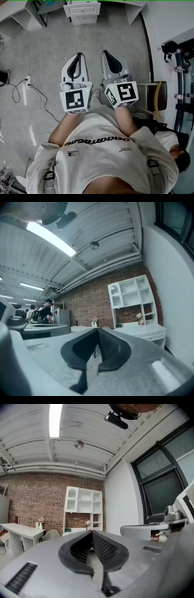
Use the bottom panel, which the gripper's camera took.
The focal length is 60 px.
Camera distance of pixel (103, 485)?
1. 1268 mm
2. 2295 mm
2
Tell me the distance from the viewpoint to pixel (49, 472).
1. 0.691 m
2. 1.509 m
2
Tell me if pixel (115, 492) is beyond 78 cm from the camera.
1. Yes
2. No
1
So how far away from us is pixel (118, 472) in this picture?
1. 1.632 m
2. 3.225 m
1
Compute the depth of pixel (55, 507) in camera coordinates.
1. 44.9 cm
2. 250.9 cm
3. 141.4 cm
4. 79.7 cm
3
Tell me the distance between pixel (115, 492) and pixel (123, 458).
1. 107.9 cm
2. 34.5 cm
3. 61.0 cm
1
